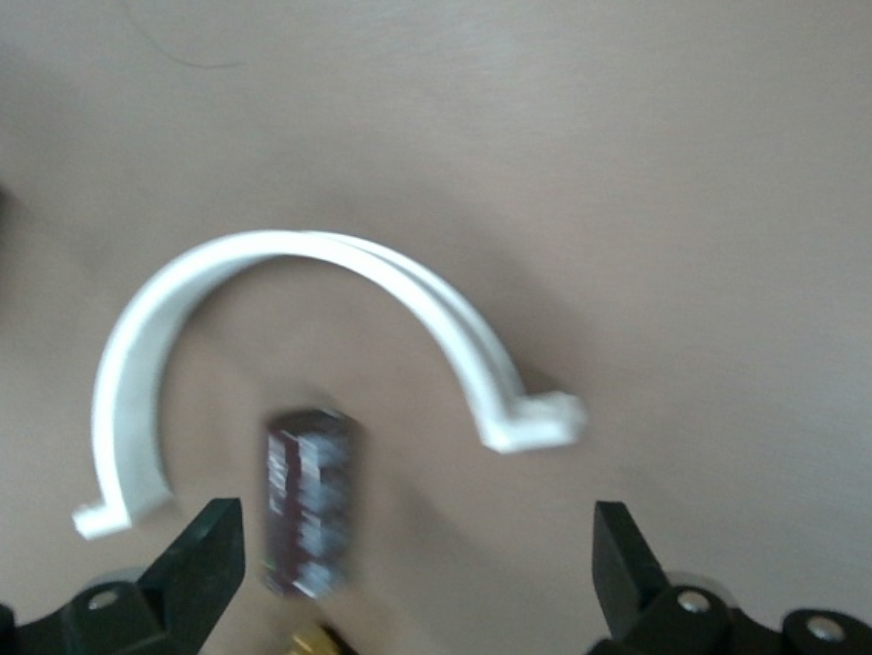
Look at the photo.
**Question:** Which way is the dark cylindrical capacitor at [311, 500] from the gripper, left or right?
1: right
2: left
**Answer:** 2

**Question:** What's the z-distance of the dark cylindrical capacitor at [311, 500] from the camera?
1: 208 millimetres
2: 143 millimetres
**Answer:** 1

